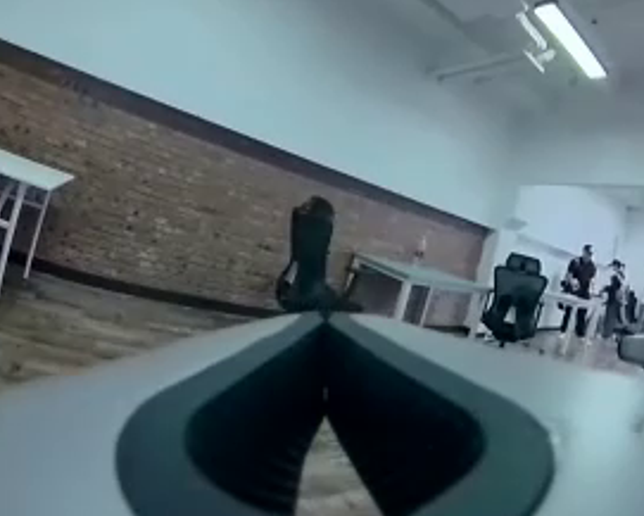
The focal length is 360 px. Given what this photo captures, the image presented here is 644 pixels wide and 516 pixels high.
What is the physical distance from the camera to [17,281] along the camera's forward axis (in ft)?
5.82

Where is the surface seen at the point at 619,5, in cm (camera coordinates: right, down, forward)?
(233.5, -173.8, 181.6)

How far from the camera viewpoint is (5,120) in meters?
1.63

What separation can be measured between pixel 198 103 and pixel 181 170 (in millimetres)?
460

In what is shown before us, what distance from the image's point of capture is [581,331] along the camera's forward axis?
409.5 cm

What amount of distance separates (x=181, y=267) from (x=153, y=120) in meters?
1.01

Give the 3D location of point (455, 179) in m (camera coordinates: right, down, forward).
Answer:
(1.321, -0.728, 3.387)

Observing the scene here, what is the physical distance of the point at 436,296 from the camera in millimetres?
3698

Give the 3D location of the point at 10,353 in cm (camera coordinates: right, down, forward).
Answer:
(-122.5, 46.4, 123.7)

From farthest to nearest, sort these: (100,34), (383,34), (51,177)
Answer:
(383,34)
(100,34)
(51,177)

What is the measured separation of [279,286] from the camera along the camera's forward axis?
2.39 meters

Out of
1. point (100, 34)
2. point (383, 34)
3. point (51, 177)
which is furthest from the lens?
point (383, 34)

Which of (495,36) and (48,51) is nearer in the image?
(48,51)

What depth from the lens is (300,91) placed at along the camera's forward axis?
2.39m

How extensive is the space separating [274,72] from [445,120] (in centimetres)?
177.9

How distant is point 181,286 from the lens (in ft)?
8.18

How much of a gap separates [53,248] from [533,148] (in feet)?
14.20

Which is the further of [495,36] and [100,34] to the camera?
[495,36]

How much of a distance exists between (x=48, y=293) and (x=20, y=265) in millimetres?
355

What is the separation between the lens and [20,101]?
163.8cm

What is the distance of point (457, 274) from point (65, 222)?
363.9 centimetres

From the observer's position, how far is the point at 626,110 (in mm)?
2548
